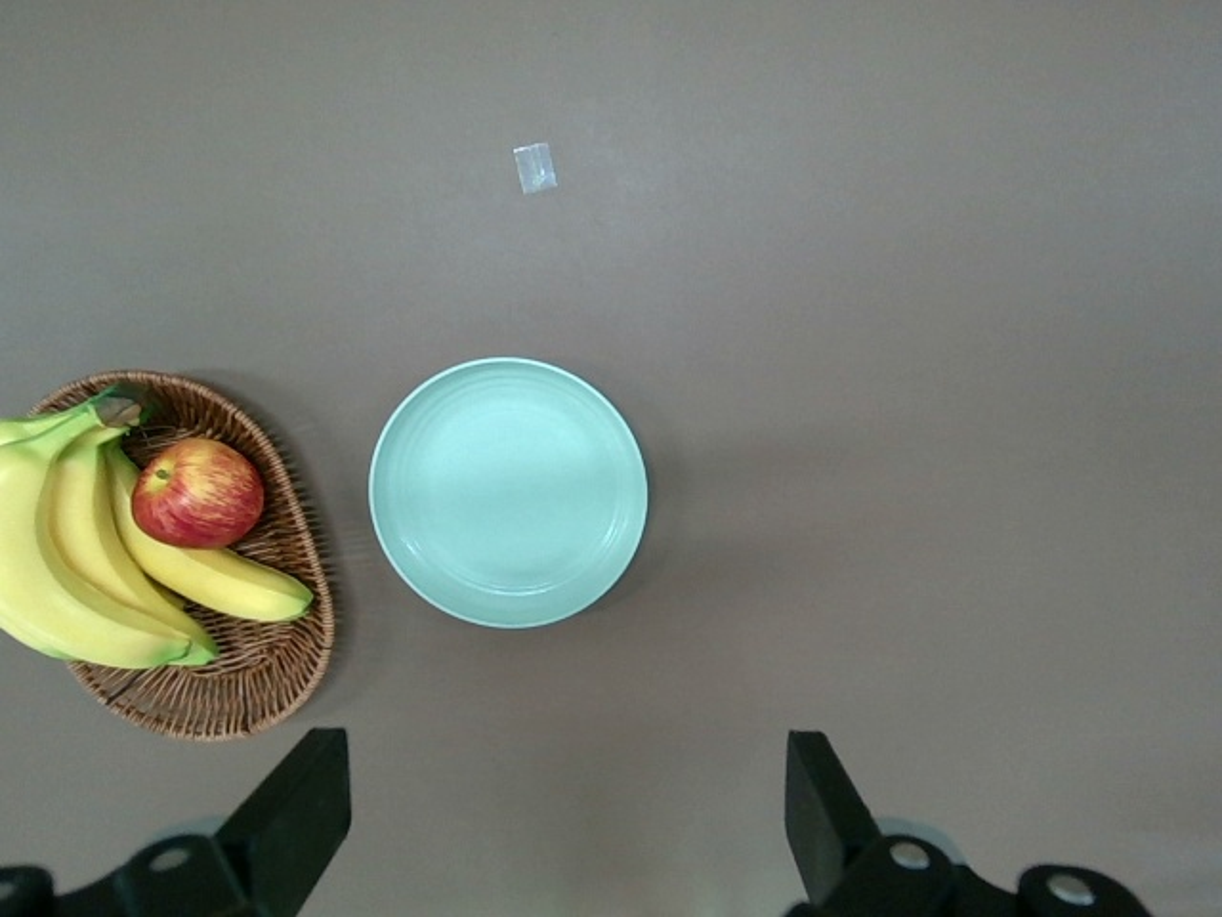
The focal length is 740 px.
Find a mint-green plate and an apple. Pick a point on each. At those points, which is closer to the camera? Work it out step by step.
Mint-green plate: at (506, 491), depth: about 54.5 cm
Apple: at (197, 491), depth: about 46.8 cm
Comparison: 46.8 < 54.5
Answer: apple
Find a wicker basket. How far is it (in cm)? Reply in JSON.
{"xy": [289, 652], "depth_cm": 55.8}
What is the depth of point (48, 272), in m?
0.511
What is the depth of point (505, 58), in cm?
48.8
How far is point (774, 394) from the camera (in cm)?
53.7
